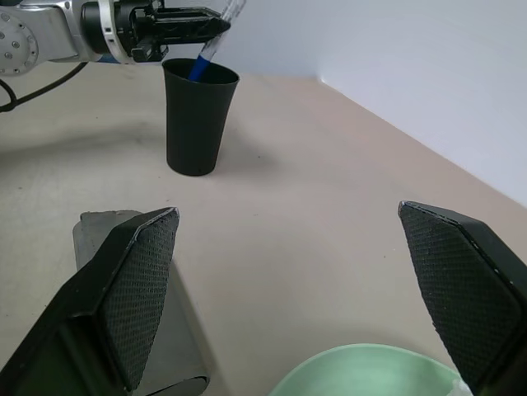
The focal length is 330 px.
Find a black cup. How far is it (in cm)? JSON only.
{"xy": [185, 140], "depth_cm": 33.1}
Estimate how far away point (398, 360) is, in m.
0.208
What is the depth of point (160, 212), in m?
0.095
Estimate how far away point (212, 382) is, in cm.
19.6
